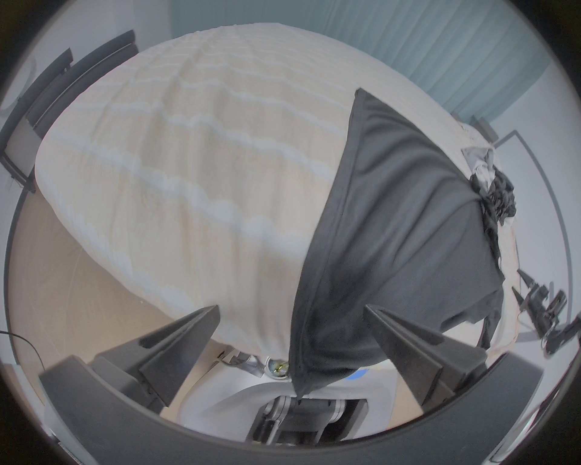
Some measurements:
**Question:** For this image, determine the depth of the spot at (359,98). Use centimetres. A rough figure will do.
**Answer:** 20

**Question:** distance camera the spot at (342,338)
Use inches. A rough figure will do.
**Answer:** 4

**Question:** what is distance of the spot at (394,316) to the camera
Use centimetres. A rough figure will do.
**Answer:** 7

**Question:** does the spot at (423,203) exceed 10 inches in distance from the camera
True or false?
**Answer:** false

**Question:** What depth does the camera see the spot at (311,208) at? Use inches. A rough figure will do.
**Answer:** 5

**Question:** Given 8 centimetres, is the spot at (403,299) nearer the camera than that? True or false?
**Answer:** false

